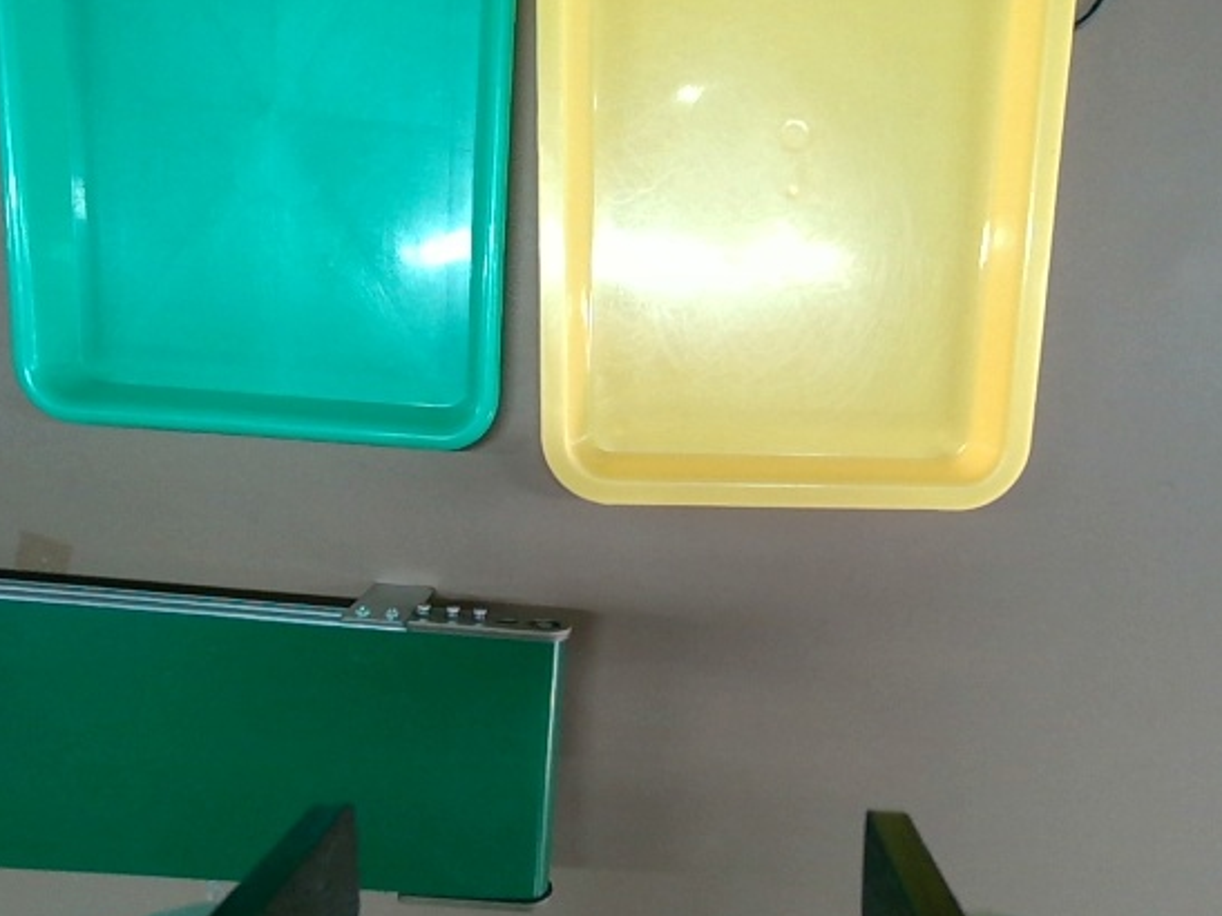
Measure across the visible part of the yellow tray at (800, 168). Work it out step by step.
Physical size ≈ 26.3 cm
Opposite edges: (541, 243), (1048, 243)
Size in pixels = 1048 − 541 = 507 px
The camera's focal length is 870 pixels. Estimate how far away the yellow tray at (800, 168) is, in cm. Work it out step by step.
Depth = focal length × physical size ÷ size in pixels = 870 × 26.3 ÷ 507 = 45.1 cm
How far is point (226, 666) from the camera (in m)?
0.44
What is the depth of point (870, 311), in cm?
47.8
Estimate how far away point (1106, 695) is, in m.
0.53
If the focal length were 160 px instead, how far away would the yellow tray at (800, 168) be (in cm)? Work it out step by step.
Depth = focal length × physical size ÷ size in pixels = 160 × 26.3 ÷ 507 = 8.3 cm
